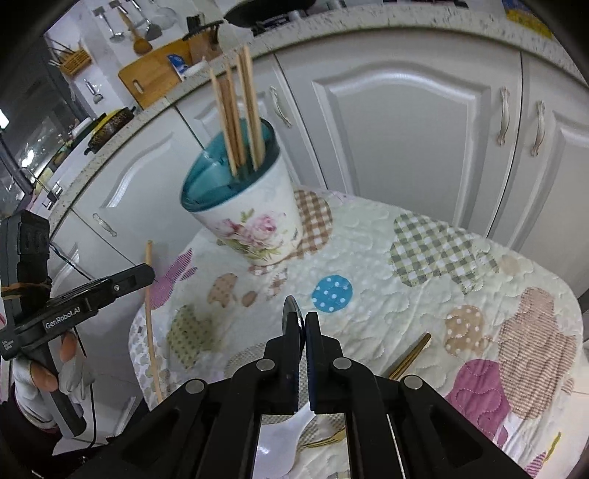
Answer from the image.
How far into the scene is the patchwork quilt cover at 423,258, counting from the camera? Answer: 207 millimeters
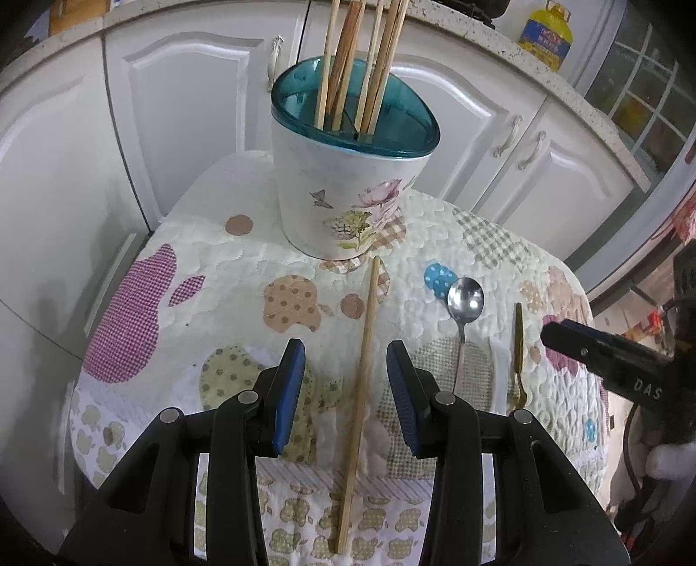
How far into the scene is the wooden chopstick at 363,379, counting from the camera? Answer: 177 millimeters
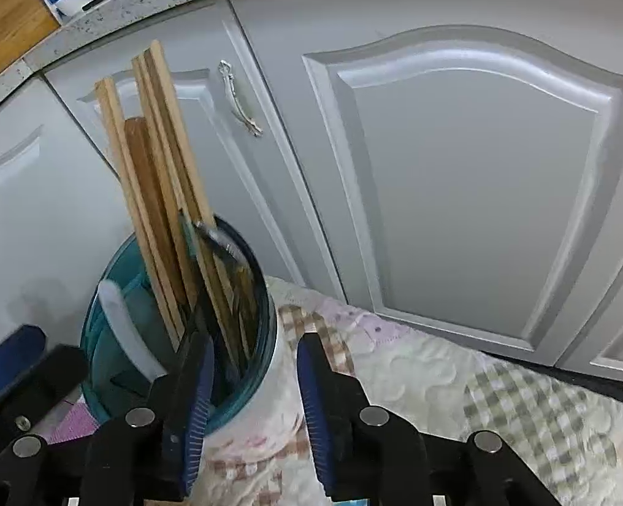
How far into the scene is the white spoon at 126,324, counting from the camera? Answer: 164 millimeters
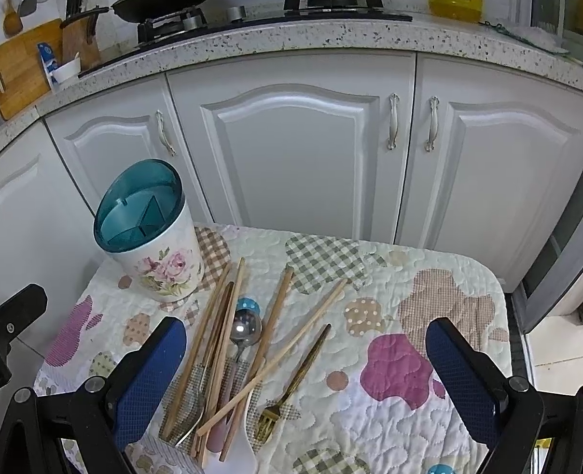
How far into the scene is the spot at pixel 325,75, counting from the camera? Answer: 429 millimeters
